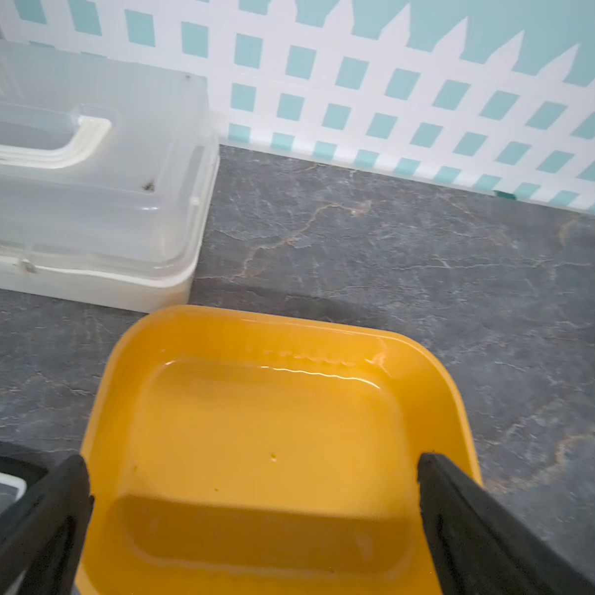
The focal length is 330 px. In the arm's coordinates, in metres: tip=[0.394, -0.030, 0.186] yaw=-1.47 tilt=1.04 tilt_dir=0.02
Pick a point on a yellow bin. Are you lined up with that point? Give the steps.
Yellow bin: at (283, 326)
Spot straight below the gripper: (217, 499)
Offset right in the picture: about 0.043 m
Offset up in the picture: about 0.103 m
Picture right, in the arm's axes = (cos(yaw), sin(yaw)) = (cos(-1.47), sin(-1.47)) = (0.101, -0.995)
Picture up, in the arm's axes = (-sin(yaw), cos(yaw)) = (0.995, 0.101)
Move = offset right * picture right + offset up * picture up = 0.043 * (0.101, -0.995) + 0.103 * (0.995, 0.101) = (0.107, -0.032) m
Goal = tip + move = (0.394, -0.030) + (0.107, -0.032) = (0.501, -0.062) m
Length of the move = sqrt(0.107^2 + (-0.032)^2) = 0.112 m
Lined up (within 0.02 m)? 0.112 >= 0.02, so no
